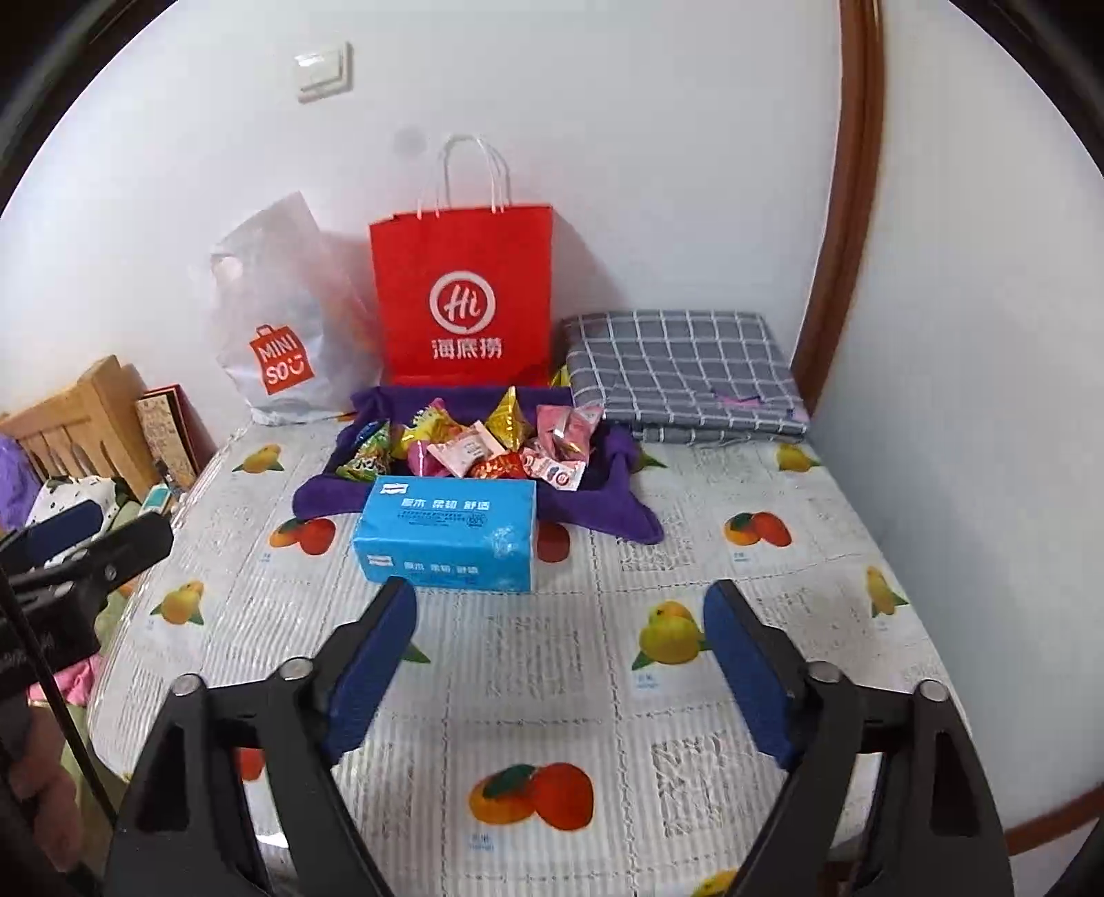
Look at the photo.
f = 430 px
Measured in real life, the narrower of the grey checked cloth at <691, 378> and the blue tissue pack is the blue tissue pack.
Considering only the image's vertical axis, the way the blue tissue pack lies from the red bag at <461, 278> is down.
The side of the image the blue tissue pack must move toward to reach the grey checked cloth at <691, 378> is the right.
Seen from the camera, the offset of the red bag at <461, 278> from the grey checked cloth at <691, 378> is 0.31 metres to the left, 0.11 metres up and 0.10 metres back.
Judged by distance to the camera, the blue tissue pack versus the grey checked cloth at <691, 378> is closer.
